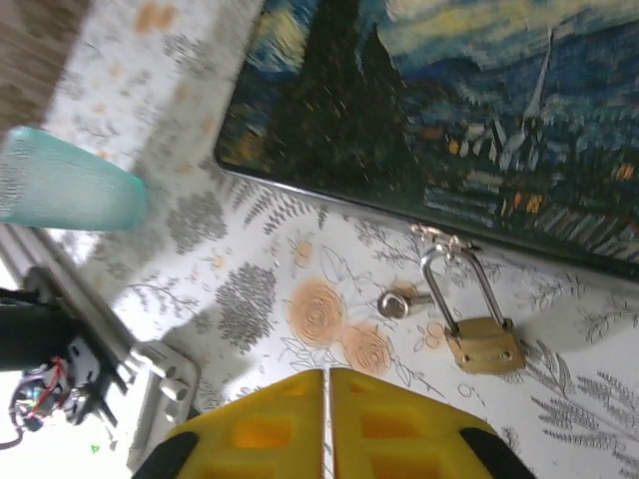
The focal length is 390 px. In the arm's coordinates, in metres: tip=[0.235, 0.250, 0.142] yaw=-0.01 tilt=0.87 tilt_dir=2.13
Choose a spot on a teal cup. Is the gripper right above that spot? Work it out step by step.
Teal cup: pixel (66, 179)
Where the gripper would land: (452, 363)
Gap right in the picture ≈ -0.263 m
Gap up in the picture ≈ 0.135 m
Picture right, in the arm's axes = (cos(yaw), sin(yaw)) = (cos(-0.01), sin(-0.01)) = (1.000, -0.010)
Picture up, in the arm's axes = (-sin(yaw), cos(yaw)) = (0.010, 1.000)
Move = gap right × picture right + gap up × picture up = -0.263 × (1.000, -0.010) + 0.135 × (0.010, 1.000) = (-0.262, 0.138) m
Goal = tip + move = (0.235, 0.250) + (-0.262, 0.138) = (-0.027, 0.388) m
Distance to move = √((-0.262)² + 0.138²) = 0.296 m
Lined up (within 0.02 m)? 0.296 ≥ 0.02, so no
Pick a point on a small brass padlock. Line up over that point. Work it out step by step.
Small brass padlock: pixel (484, 344)
Where the gripper would land: (452, 363)
Gap right in the picture ≈ 0.018 m
Gap up in the picture ≈ 0.008 m
Picture right, in the arm's axes = (cos(yaw), sin(yaw)) = (cos(-0.01), sin(-0.01)) = (1.000, -0.010)
Picture up, in the arm's axes = (-sin(yaw), cos(yaw)) = (0.010, 1.000)
Move = gap right × picture right + gap up × picture up = 0.018 × (1.000, -0.010) + 0.008 × (0.010, 1.000) = (0.018, 0.008) m
Goal = tip + move = (0.235, 0.250) + (0.018, 0.008) = (0.253, 0.258) m
Distance to move = √(0.018² + 0.008²) = 0.01970 m
Lined up before moving (within 0.02 m)? 0.01970 < 0.02, so yes
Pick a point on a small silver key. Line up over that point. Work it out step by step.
Small silver key: pixel (399, 301)
Where the gripper would land: (452, 363)
Gap right in the picture ≈ -0.028 m
Gap up in the picture ≈ 0.032 m
Picture right, in the arm's axes = (cos(yaw), sin(yaw)) = (cos(-0.01), sin(-0.01)) = (1.000, -0.010)
Picture up, in the arm's axes = (-sin(yaw), cos(yaw)) = (0.010, 1.000)
Move = gap right × picture right + gap up × picture up = -0.028 × (1.000, -0.010) + 0.032 × (0.010, 1.000) = (-0.028, 0.032) m
Goal = tip + move = (0.235, 0.250) + (-0.028, 0.032) = (0.207, 0.282) m
Distance to move = √((-0.028)² + 0.032²) = 0.043 m
Lined up before moving (within 0.02 m)? 0.043 ≥ 0.02, so no
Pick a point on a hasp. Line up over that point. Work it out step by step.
Hasp: pixel (439, 238)
Where the gripper would land: (452, 363)
Gap right in the picture ≈ 0.018 m, ignoring height (the point only appears left of the landing spot because of the viewpoint)
Gap up in the picture ≈ 0.045 m
Picture right, in the arm's axes = (cos(yaw), sin(yaw)) = (cos(-0.01), sin(-0.01)) = (1.000, -0.010)
Picture up, in the arm's axes = (-sin(yaw), cos(yaw)) = (0.010, 1.000)
Move = gap right × picture right + gap up × picture up = 0.018 × (1.000, -0.010) + 0.045 × (0.010, 1.000) = (0.018, 0.045) m
Goal = tip + move = (0.235, 0.250) + (0.018, 0.045) = (0.253, 0.295) m
Distance to move = √(0.018² + 0.045²) = 0.048 m
Lined up before moving (within 0.02 m)? 0.048 ≥ 0.02, so no
